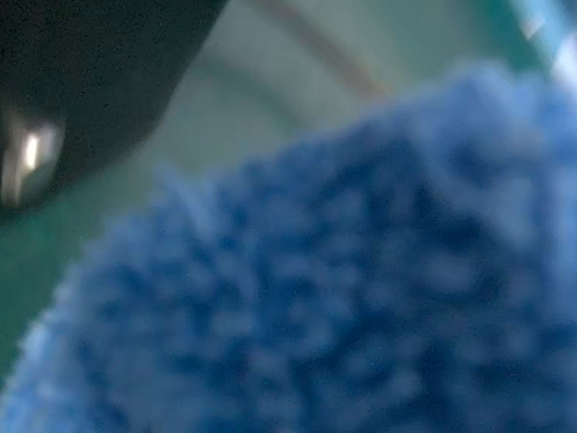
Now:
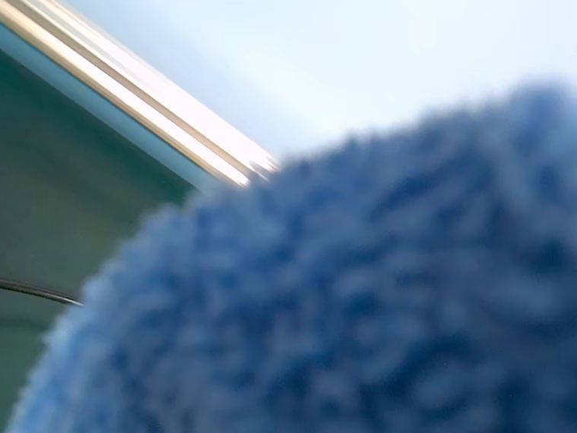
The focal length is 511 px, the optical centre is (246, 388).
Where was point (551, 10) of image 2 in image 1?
out of view
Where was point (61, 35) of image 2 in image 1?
out of view
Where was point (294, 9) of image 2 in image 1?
out of view
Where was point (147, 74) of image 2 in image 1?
out of view
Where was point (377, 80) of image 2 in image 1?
out of view
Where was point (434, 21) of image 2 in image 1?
out of view
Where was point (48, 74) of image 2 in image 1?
out of view
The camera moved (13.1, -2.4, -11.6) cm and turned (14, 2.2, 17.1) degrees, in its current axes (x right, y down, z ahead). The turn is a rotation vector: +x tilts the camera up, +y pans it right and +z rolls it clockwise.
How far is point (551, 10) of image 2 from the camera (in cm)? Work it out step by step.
Same point in image 1: out of view, so can't triangulate
Estimated depth ≈ 33.3 cm
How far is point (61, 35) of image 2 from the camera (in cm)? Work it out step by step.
Same point in image 1: out of view, so can't triangulate
Estimated depth ≈ 44.8 cm
